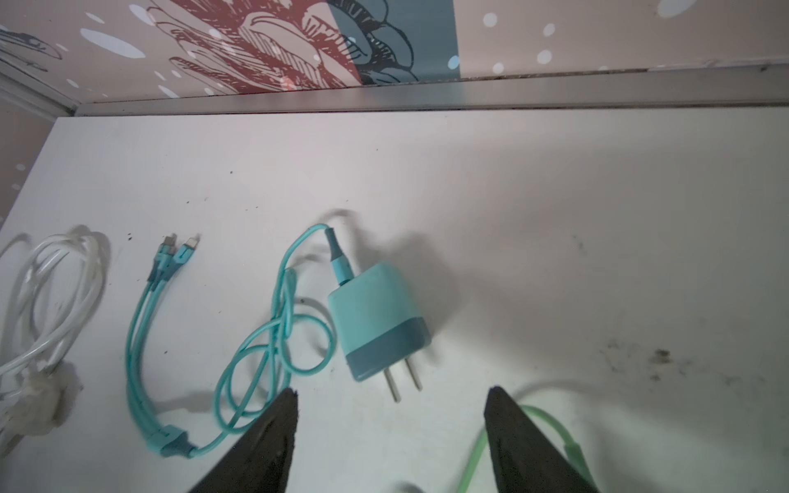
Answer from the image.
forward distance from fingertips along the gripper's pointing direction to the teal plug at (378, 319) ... 4.4 centimeters
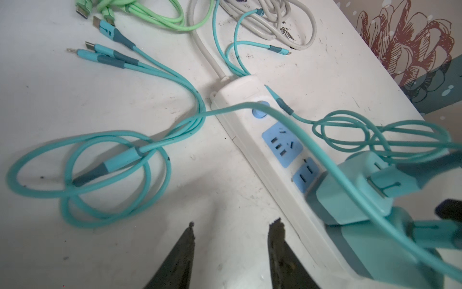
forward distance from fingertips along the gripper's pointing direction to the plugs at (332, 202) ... 2.0 centimeters
